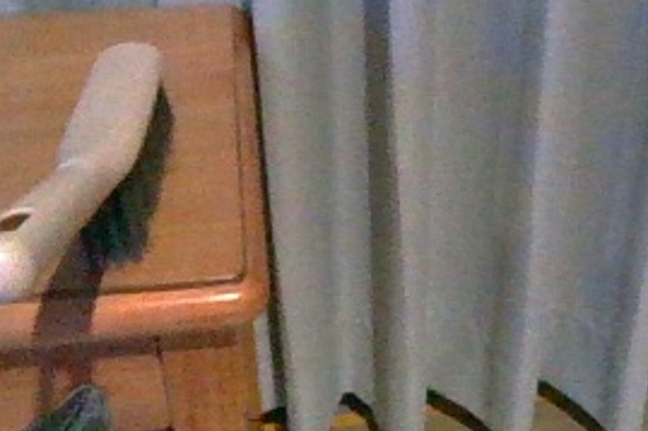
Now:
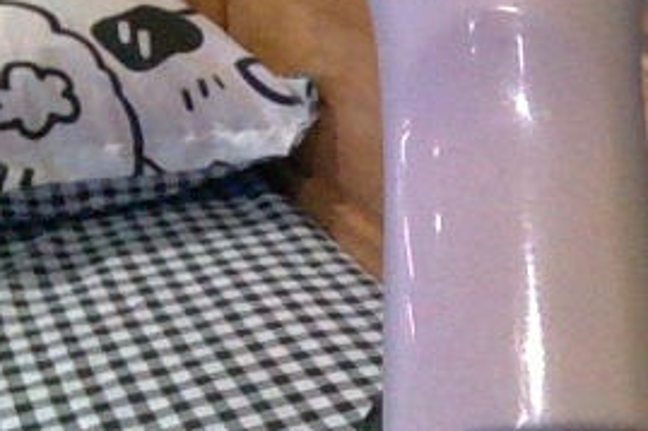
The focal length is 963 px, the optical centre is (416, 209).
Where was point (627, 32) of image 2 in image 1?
moved
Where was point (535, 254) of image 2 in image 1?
moved
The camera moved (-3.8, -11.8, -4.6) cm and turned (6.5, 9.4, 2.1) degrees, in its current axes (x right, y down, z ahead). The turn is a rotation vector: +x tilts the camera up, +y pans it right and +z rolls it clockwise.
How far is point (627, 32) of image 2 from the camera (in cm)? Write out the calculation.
Same point in image 1: it moved, so can't triangulate
Depth by eye ≈ 8.6 cm
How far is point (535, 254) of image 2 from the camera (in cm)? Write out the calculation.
Same point in image 1: it moved, so can't triangulate
Depth by eye ≈ 7.5 cm
